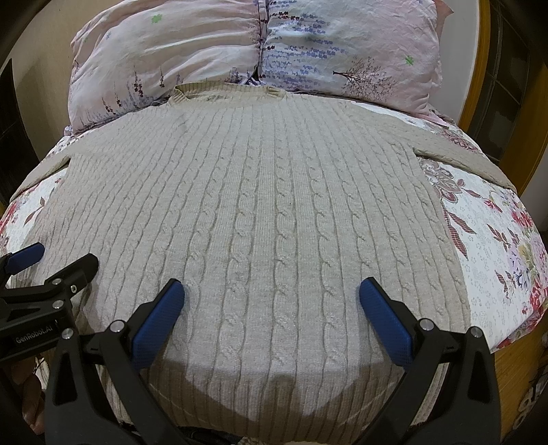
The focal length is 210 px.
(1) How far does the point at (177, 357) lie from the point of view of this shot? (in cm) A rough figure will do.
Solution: 8 cm
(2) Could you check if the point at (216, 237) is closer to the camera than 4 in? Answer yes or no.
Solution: no
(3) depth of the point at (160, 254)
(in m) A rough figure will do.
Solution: 0.11 m
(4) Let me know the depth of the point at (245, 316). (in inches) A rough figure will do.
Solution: 4 in
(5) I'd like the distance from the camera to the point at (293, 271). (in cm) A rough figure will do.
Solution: 11 cm
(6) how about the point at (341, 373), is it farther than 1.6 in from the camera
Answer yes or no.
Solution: yes
